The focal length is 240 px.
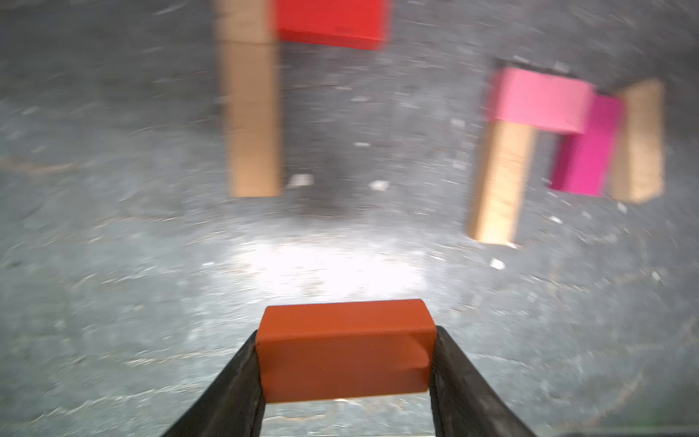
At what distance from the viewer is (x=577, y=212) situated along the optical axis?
0.626ft

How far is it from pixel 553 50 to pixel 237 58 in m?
0.200

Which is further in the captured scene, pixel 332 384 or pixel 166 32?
pixel 166 32

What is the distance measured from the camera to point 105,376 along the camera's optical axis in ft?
0.540

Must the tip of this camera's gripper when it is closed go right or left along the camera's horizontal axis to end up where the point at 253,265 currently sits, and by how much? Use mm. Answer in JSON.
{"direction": "left", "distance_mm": 64}

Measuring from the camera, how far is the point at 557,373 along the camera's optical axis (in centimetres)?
22.1

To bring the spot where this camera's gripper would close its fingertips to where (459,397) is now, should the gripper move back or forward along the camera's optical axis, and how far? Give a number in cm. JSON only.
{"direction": "back", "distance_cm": 2.6}

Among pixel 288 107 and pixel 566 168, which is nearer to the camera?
pixel 288 107

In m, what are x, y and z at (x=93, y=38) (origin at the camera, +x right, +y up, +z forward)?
(-0.135, 0.084, 0.128)

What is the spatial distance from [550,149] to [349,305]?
18.5 cm

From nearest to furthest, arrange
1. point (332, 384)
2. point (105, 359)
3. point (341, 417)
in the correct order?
point (332, 384) < point (105, 359) < point (341, 417)

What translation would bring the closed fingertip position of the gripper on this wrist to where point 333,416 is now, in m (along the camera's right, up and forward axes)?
(-0.012, -0.106, 0.101)

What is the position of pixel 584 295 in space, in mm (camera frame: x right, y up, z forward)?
(201, -69, 208)

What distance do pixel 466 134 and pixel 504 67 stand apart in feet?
0.152

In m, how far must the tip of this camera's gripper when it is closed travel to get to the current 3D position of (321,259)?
0.078

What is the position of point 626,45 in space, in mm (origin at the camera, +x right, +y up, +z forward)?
(194, 107, 170)

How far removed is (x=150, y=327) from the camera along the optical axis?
0.162 meters

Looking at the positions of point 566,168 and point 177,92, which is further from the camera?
point 566,168

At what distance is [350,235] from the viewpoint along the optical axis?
0.169 meters

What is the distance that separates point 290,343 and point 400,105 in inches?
5.46

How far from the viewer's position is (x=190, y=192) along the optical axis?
149 millimetres

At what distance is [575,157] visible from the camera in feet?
0.539

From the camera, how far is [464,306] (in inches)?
7.60

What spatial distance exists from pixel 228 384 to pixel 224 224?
0.107m

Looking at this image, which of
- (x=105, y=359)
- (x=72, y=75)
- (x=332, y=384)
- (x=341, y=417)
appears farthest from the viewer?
(x=341, y=417)

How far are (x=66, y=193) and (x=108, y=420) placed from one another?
151mm

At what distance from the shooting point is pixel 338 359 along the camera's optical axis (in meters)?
0.082
